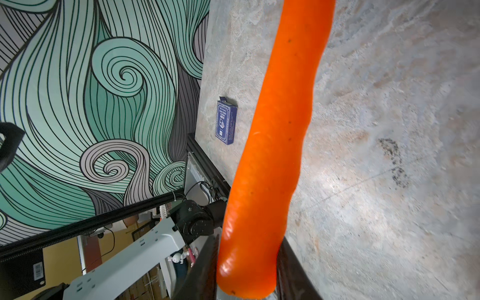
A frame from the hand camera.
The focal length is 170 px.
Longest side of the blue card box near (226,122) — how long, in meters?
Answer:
0.095
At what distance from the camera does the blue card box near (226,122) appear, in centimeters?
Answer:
40.6
